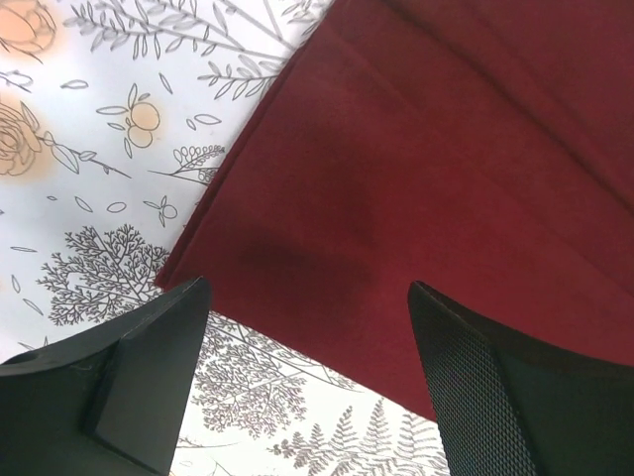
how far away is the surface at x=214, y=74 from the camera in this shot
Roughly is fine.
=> 14 cm.
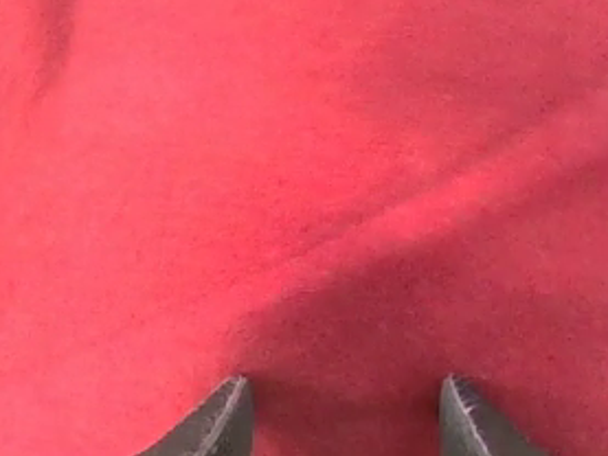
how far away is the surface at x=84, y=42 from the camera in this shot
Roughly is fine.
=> 16 cm.
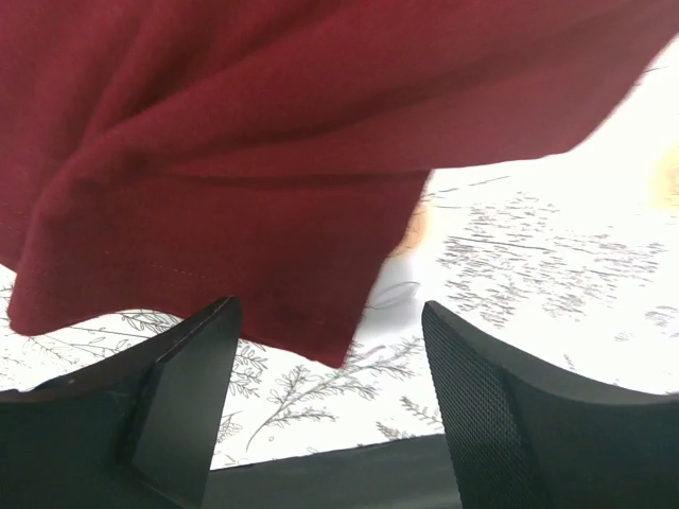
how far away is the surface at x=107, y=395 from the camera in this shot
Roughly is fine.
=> 7 cm.
